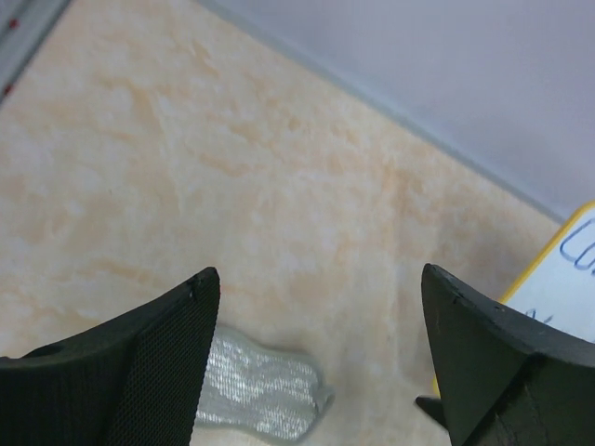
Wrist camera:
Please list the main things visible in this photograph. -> Dark gripper fingers, grey textured item, white item with yellow edge, beige mottled surface, pale grey surface
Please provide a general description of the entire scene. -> The photograph looks down on a beige, mottled surface, with two dark gripper fingers entering from the bottom. A grey, textured item lies near the lower edge, and a white item with a yellow edge and dark markings is partly visible at the right. A plain, pale grey surface fills the upper right corner.
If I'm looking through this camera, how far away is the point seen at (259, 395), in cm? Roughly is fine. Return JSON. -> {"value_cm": 40}
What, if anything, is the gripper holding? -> The gripper does not appear to be holding anything, as its fingers are spread apart.
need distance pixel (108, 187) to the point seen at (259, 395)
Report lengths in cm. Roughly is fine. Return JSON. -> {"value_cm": 25}
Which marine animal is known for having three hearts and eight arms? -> The octopus
